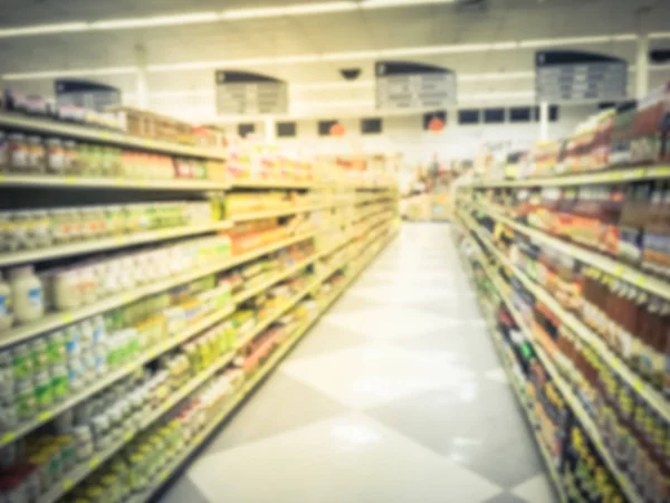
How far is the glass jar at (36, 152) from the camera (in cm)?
192.6
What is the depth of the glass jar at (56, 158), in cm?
201.4
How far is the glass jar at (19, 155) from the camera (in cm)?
184.1
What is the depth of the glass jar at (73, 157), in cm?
210.2
